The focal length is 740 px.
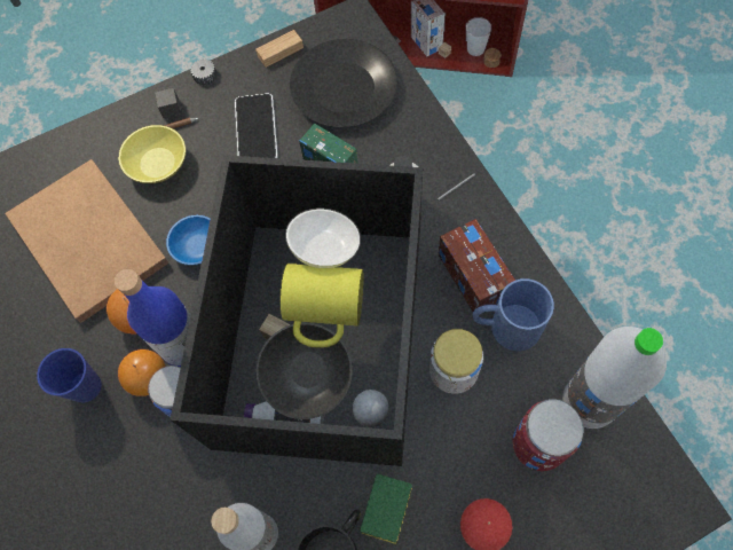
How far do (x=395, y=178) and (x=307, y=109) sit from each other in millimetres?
360

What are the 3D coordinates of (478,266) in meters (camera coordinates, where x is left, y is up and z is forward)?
(-0.179, 0.014, 1.187)

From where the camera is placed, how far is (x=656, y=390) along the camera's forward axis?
6.496 ft

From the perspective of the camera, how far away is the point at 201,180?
1.360 meters

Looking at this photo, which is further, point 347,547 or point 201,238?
point 201,238

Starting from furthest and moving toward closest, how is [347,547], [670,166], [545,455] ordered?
[670,166] → [347,547] → [545,455]

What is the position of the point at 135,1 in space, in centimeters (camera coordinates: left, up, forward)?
(79.9, 94.6, 259.5)

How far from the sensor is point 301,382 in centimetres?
116.0

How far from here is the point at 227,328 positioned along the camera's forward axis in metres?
1.172

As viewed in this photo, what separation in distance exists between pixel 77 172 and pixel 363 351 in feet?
2.023

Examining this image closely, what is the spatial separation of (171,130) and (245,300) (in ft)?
1.175

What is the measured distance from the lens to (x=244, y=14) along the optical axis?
100.47 inches

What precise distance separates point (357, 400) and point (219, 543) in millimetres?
294

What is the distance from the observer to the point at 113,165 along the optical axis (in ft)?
4.531

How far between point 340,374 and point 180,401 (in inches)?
10.45

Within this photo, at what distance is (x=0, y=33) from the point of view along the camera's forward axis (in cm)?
256.4

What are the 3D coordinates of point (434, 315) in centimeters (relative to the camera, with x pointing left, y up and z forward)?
(-11.4, -6.8, 123.7)

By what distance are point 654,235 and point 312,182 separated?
1372 millimetres

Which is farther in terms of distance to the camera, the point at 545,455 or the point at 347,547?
the point at 347,547

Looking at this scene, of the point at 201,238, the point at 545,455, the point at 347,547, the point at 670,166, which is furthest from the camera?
the point at 670,166

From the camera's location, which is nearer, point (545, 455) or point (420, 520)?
point (545, 455)

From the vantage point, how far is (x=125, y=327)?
119.6 centimetres

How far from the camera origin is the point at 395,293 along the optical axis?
1.252 metres
